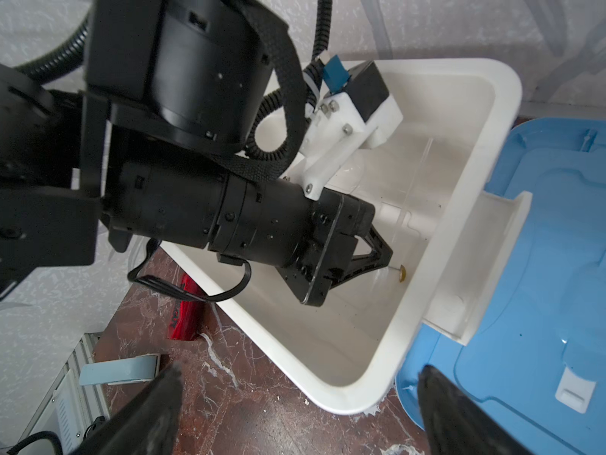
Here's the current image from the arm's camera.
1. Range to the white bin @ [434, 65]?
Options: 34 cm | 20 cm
20 cm
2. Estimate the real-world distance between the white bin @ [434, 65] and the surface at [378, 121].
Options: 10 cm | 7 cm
7 cm
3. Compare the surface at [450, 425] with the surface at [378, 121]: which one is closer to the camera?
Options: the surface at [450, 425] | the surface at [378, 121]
the surface at [450, 425]
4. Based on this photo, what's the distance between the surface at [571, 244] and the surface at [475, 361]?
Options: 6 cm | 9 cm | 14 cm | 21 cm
14 cm
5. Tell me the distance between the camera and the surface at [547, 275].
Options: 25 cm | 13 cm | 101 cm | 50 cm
25 cm
